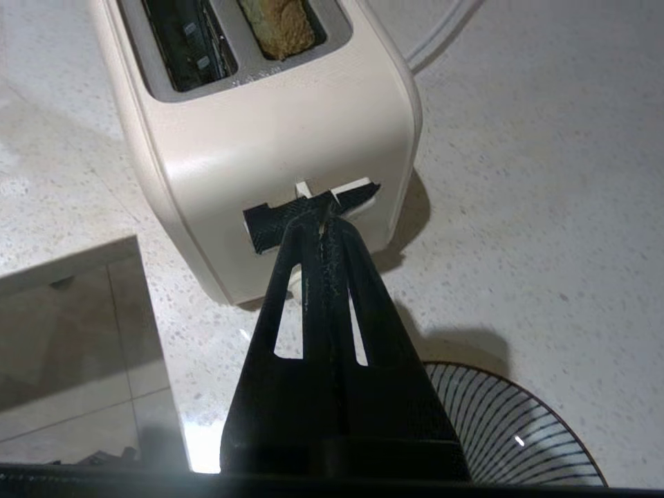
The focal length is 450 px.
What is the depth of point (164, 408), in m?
1.199
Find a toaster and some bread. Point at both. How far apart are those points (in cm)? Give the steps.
Toaster: at (257, 130), depth ≈ 18.3 cm
Bread: at (282, 45), depth ≈ 19.7 cm
Difference in the image plane ≈ 4.3 cm
Depth difference = 19.7 - 18.3 = 1.4 cm
Straight-line distance = √(difference in the image plane² + depth difference²) = √(4.3² + 1.4²) = 4.5 cm
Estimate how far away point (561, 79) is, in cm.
38.8
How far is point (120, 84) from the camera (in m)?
0.197
